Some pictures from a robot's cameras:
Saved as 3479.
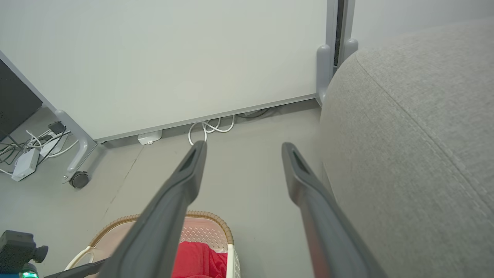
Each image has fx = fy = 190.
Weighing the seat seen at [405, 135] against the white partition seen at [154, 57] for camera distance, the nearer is the seat.
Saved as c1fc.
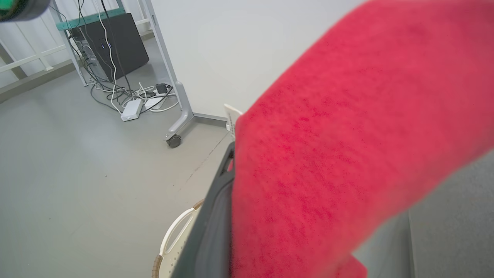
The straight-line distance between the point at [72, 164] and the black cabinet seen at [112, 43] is 117.2 centimetres.
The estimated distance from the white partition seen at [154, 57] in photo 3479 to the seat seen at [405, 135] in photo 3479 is 63.2 centimetres.
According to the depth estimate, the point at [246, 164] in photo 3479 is 62.2 centimetres from the camera.
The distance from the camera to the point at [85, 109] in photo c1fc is 131.4 centimetres.
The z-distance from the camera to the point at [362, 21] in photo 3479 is 51.6 centimetres.
